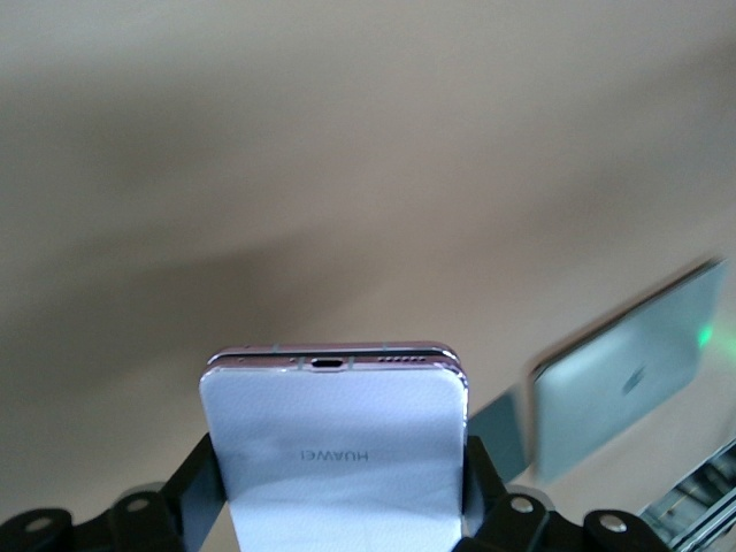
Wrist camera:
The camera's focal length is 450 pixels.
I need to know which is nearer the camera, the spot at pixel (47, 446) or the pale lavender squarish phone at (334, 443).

the pale lavender squarish phone at (334, 443)

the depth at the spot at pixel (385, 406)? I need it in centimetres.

12.2 centimetres

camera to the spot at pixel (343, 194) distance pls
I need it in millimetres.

285 millimetres

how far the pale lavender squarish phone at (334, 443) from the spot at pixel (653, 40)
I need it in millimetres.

405 millimetres

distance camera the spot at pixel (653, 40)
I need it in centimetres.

35.3 centimetres

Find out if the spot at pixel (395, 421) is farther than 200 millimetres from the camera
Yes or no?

no

